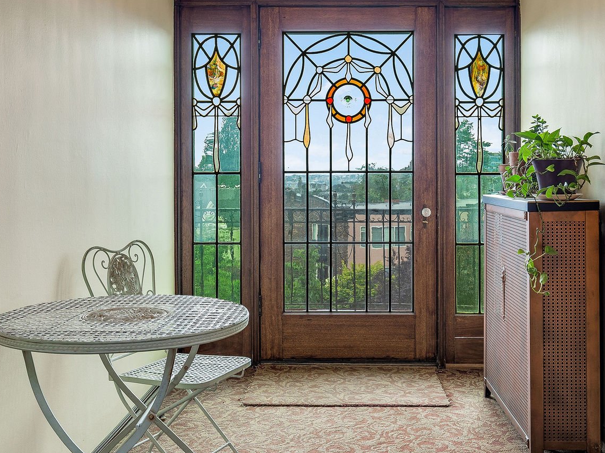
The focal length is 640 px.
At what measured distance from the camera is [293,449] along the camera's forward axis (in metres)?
3.23

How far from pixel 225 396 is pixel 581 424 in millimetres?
2045

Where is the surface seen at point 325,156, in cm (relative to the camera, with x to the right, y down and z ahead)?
(17, -50, 448)

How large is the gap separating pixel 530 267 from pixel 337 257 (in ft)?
6.27

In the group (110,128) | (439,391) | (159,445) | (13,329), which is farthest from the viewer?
(439,391)

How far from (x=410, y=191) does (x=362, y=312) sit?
0.92 m

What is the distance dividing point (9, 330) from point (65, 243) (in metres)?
0.82

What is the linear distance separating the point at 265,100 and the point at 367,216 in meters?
1.09

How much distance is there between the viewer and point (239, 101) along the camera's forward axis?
4.49m

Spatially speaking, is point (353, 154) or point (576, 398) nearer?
point (576, 398)

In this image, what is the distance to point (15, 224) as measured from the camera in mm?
2346

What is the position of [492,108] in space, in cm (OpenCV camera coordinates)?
(135, -84, 440)

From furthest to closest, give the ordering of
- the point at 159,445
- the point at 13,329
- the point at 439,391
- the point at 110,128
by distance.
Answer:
the point at 439,391, the point at 110,128, the point at 159,445, the point at 13,329

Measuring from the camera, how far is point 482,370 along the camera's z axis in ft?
14.4

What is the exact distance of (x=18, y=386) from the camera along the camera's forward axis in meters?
2.40

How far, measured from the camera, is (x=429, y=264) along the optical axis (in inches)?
177

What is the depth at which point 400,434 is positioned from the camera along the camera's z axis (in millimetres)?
3377

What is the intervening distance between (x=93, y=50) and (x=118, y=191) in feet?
2.46

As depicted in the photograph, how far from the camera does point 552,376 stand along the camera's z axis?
287 centimetres

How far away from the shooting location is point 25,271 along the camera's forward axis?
8.01 feet

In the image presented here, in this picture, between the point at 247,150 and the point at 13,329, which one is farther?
the point at 247,150

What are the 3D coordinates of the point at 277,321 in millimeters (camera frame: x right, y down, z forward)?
(-169, 661, 4591)
